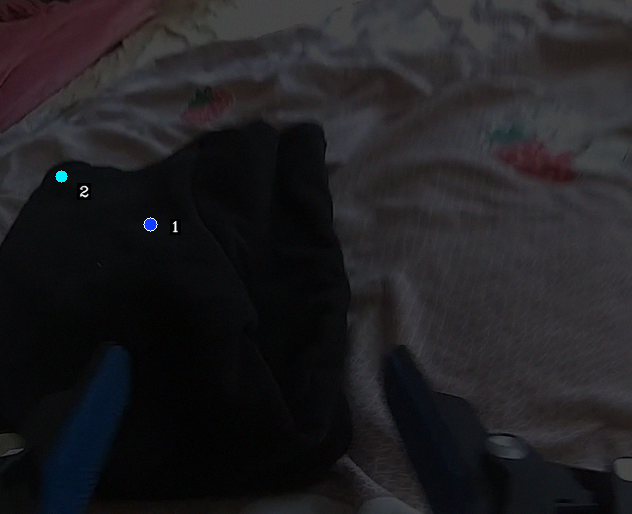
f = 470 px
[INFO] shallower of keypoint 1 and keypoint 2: Keypoint 1
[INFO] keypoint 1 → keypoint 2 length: 15cm
